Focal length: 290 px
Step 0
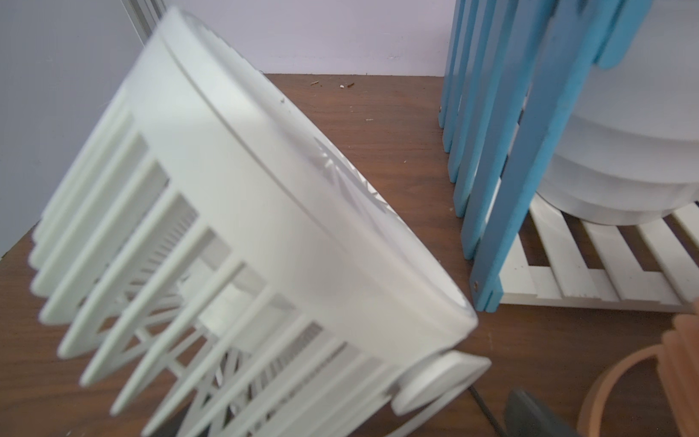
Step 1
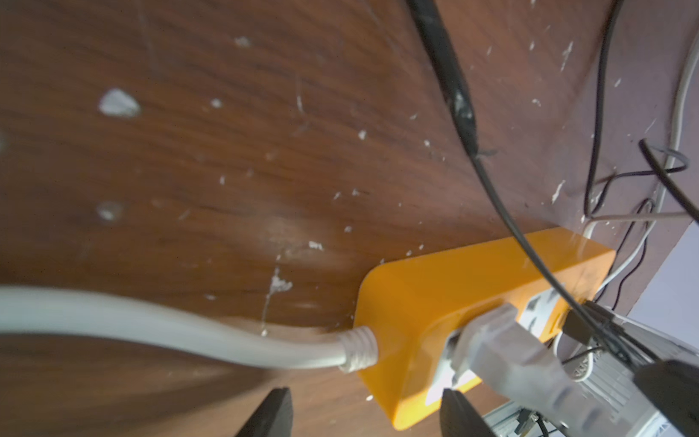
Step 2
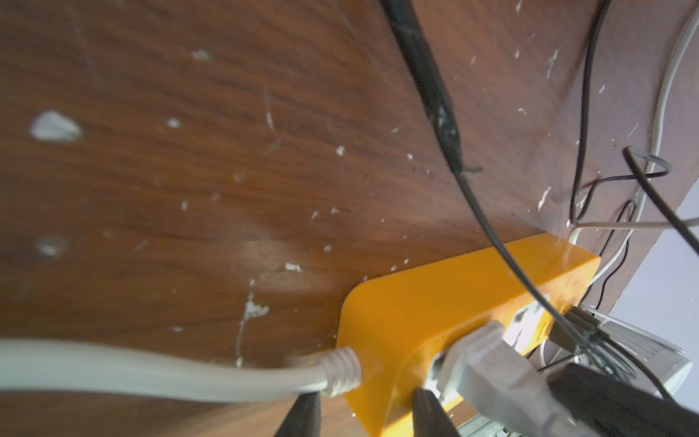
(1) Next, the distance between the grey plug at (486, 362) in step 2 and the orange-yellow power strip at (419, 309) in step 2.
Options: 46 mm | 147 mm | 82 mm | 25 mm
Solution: 25 mm
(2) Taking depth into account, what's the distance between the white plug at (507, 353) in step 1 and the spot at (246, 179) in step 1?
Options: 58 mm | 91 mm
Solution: 91 mm
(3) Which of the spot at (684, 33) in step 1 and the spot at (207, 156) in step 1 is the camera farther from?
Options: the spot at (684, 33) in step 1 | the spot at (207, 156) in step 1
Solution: the spot at (684, 33) in step 1
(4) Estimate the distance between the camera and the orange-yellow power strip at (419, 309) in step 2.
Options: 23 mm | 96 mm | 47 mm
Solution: 96 mm
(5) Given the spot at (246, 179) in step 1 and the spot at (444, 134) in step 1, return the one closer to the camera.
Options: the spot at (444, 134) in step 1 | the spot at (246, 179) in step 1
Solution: the spot at (246, 179) in step 1
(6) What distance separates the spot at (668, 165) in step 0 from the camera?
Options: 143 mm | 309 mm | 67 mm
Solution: 143 mm
